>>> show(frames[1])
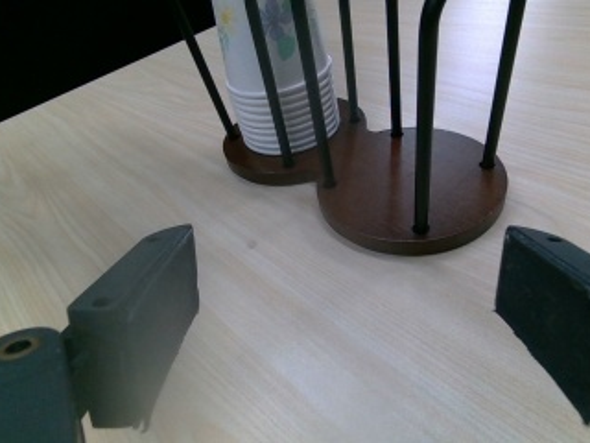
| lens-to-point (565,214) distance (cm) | 20.0 |
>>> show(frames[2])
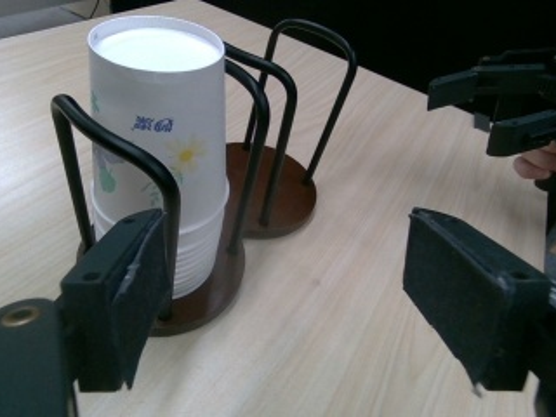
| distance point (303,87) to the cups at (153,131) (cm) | 36.6 |
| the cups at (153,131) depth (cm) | 14.4 |
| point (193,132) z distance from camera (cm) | 15.2 |
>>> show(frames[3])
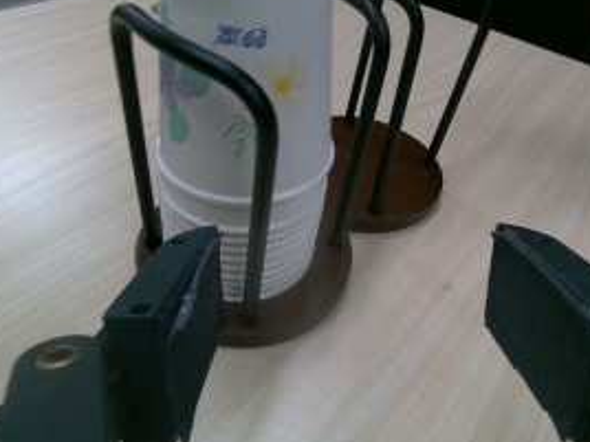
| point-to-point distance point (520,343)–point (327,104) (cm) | 11.4 |
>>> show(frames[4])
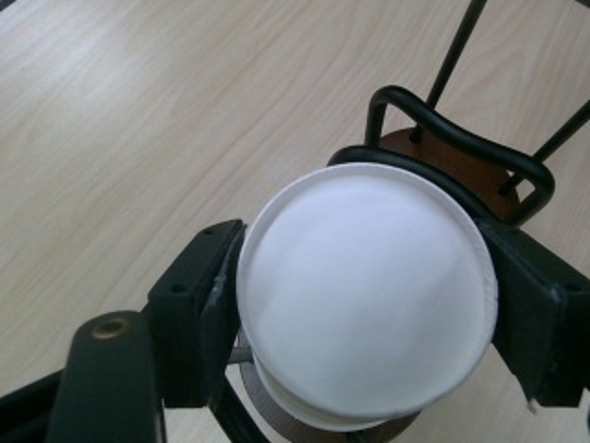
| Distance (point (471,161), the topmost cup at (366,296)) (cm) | 21.0 |
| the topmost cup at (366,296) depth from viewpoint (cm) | 7.2 |
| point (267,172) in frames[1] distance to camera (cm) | 26.3 |
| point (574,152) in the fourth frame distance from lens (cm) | 26.0 |
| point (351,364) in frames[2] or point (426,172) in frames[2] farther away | point (426,172) in frames[2] |
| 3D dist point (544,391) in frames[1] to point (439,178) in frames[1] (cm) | 12.0 |
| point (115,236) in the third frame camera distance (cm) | 25.3 |
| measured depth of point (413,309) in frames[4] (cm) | 7.1 |
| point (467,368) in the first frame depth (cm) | 15.4 |
